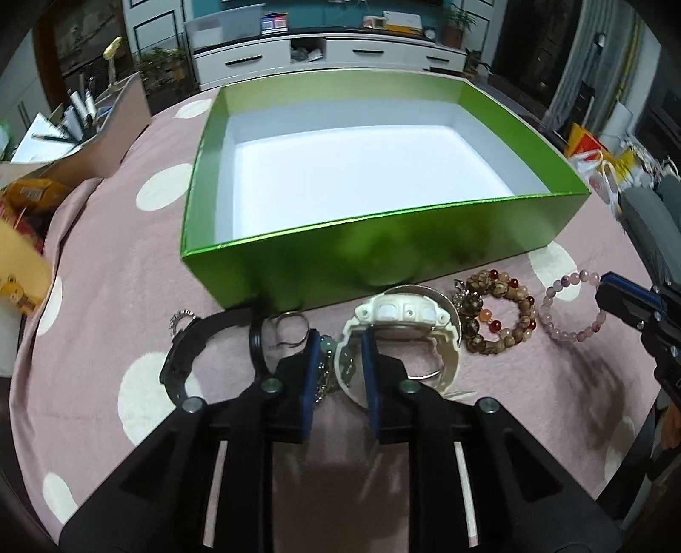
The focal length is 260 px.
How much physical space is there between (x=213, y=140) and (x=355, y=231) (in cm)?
13.1

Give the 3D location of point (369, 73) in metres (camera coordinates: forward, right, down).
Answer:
(0.211, 0.030, -0.201)

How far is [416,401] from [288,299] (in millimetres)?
87

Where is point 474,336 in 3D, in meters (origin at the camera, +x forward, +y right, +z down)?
(0.139, 0.081, 0.040)

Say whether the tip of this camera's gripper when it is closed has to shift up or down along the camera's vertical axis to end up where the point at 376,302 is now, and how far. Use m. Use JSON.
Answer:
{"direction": "up", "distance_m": 0.020}

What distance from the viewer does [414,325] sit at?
0.370 feet

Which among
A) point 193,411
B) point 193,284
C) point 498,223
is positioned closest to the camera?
point 193,411

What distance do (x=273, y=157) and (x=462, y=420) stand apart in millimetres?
249

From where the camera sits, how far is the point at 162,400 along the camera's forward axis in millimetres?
116

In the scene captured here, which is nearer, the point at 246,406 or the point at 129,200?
the point at 246,406

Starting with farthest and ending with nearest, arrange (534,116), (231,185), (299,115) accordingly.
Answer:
(534,116) → (299,115) → (231,185)

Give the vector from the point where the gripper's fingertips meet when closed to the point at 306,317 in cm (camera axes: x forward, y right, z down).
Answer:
(2.1, -2.0, -0.6)

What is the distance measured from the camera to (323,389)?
0.413 feet

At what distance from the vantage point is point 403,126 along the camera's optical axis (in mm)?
273

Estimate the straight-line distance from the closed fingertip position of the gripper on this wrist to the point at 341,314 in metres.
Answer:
0.024

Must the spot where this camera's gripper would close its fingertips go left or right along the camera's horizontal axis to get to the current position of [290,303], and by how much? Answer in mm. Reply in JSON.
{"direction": "left", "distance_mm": 27}

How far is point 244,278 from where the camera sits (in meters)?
0.109

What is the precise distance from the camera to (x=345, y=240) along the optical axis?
0.349ft

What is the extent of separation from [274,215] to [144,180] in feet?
0.597

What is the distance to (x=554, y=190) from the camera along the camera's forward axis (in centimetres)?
16.4

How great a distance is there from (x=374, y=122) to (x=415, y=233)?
21.3 cm

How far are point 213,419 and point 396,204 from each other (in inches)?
7.37

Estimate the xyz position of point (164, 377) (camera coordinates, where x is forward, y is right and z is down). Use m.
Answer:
(0.108, -0.094, 0.057)

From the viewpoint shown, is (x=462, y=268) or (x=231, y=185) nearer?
(x=462, y=268)

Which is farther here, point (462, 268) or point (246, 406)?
point (462, 268)

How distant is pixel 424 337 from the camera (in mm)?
143

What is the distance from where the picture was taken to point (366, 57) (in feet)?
4.431
